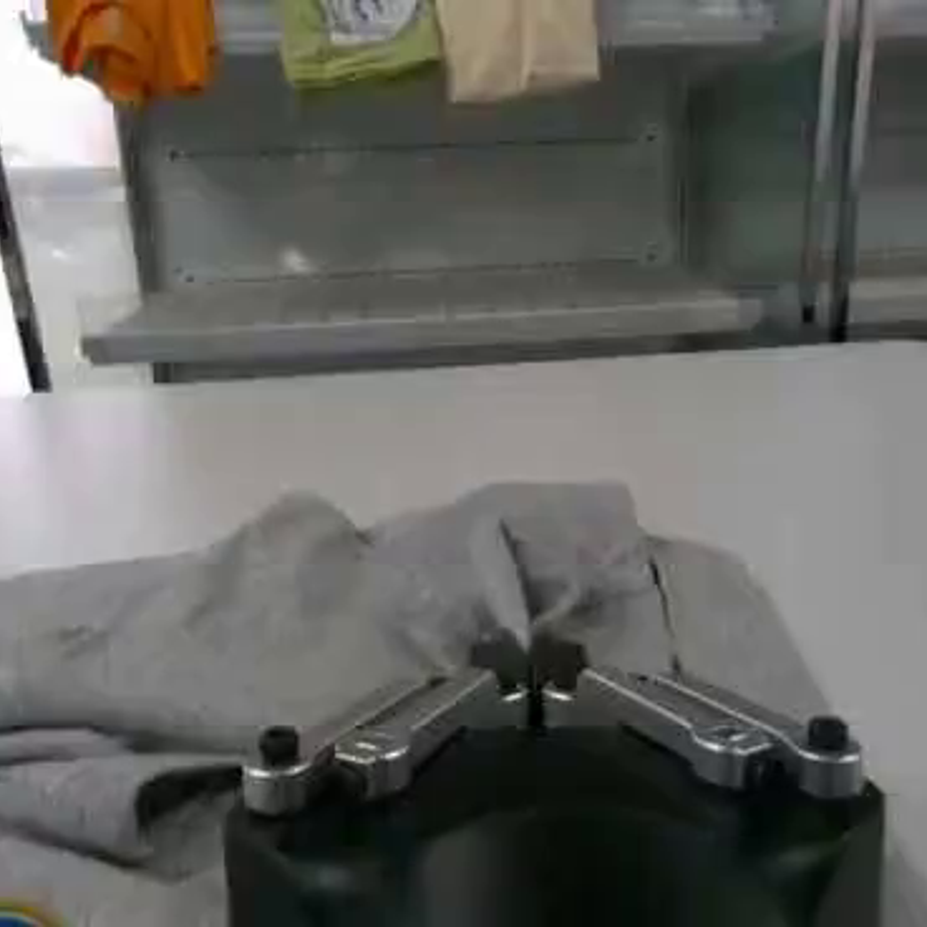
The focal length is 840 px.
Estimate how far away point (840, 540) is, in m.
0.314
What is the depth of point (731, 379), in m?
0.542
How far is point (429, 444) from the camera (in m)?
0.435
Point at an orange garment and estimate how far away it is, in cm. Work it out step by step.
Pixel: (139, 44)
Edge pixels: (56, 51), (215, 51)
Size in the image = 215 - 56 = 159 px
Physical size: about 18.2 cm
Depth = focal length * physical size / size in the image = 840 * 18.2 / 159 = 96.2 cm
